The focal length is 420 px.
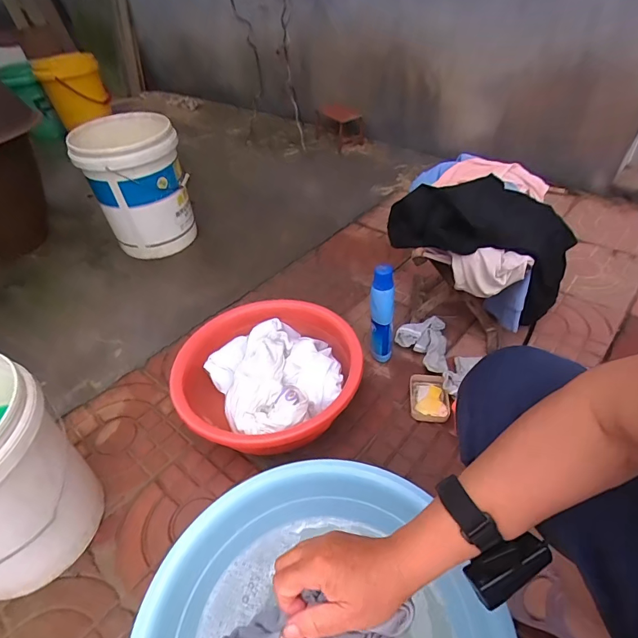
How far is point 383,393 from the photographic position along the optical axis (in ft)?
3.064

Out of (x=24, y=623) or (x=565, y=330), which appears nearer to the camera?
(x=24, y=623)

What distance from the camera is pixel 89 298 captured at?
126.4cm

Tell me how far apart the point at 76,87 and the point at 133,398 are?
5.983 feet

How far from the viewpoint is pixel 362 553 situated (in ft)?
1.129

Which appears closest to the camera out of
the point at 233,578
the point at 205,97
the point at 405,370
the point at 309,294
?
the point at 233,578

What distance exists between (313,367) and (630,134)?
4.447 feet

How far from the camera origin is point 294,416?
2.527ft

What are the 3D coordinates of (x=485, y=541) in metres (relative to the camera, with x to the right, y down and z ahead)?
(0.137, 0.182, 0.333)

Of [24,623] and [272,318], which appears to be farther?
[272,318]

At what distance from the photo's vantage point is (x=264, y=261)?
5.625ft

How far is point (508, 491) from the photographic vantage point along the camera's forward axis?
33.1 cm

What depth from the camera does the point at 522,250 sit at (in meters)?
0.837

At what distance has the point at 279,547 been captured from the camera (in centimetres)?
63.8

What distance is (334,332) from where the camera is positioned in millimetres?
942

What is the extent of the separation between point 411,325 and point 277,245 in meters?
0.835

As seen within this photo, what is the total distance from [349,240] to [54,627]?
46.61 inches

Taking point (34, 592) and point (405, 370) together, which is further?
point (405, 370)

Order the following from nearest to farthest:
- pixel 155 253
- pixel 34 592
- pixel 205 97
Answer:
pixel 34 592
pixel 155 253
pixel 205 97

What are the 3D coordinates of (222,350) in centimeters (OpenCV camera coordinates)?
(-21.5, 7.2, 94.0)

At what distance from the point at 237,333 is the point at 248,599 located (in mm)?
536

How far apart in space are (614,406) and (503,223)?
62.4 cm

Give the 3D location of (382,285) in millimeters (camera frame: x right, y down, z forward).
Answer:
(135, -69, 884)
